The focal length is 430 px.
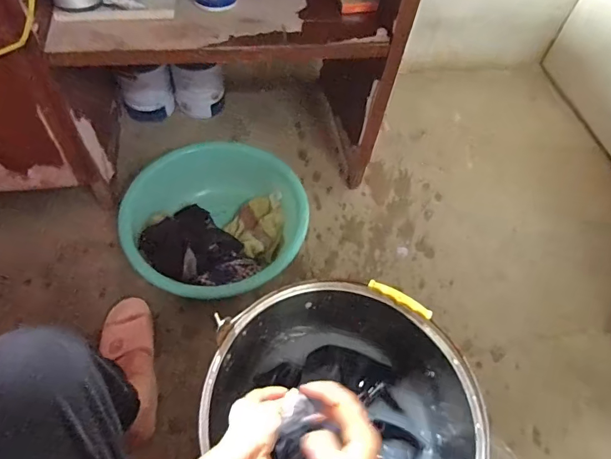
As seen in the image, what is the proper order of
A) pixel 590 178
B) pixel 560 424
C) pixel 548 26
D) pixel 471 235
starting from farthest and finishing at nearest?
pixel 548 26
pixel 590 178
pixel 471 235
pixel 560 424

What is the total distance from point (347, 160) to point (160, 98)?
492 millimetres

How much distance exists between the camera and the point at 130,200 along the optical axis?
86.3 centimetres

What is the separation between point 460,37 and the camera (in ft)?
3.88

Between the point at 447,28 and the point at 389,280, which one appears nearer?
the point at 389,280

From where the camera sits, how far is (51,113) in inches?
27.87

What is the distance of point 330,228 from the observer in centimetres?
99.1

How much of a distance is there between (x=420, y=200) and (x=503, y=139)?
35.5cm

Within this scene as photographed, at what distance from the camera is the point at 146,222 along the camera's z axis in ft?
2.85

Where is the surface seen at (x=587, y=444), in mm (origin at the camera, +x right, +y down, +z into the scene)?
(500, 381, 761)

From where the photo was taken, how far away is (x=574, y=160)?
1.13 meters

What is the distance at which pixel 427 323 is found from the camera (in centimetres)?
57.4

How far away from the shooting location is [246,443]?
414 millimetres

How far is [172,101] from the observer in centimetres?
109.7

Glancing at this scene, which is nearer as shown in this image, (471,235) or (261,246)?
(261,246)

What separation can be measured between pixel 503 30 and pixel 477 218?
60.2 centimetres

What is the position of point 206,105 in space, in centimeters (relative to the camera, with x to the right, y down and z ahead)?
(-25.8, -32.1, 111.9)

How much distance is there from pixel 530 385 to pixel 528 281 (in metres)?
0.22

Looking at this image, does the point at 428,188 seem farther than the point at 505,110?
No

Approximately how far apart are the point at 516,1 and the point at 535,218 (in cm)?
60.2

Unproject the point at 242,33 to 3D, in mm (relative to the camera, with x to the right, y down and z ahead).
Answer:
(-102, -315, 691)

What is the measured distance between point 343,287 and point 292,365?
0.16 metres

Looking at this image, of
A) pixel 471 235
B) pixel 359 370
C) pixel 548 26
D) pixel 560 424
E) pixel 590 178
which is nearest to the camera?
pixel 359 370
